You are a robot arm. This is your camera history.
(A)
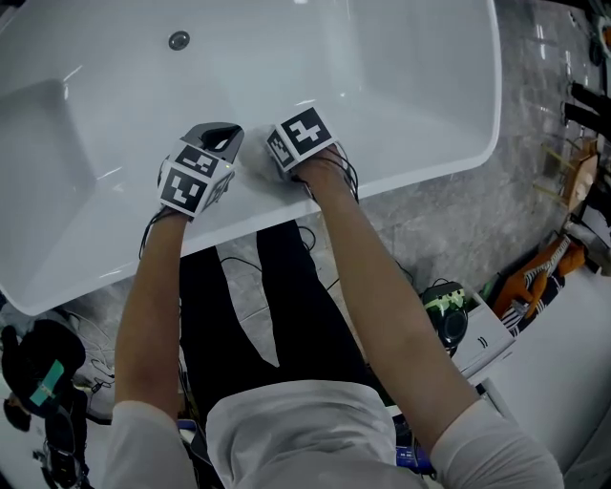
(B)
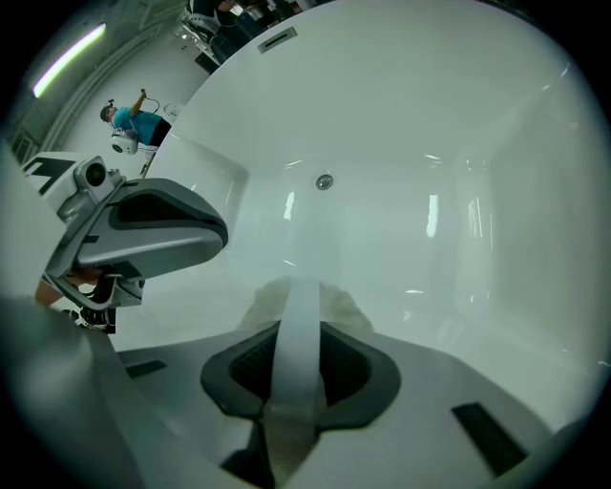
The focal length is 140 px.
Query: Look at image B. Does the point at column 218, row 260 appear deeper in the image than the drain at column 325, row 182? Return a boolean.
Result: true
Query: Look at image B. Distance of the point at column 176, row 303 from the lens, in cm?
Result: 49.5 cm
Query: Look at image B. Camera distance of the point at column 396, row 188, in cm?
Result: 36.2 cm
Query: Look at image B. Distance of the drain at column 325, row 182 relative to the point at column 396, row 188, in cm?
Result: 23.6 cm
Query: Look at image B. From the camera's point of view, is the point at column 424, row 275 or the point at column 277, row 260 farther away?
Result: the point at column 277, row 260
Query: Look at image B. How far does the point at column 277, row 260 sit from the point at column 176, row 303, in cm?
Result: 51.3 cm
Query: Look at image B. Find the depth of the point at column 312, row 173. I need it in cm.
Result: 50.5 cm
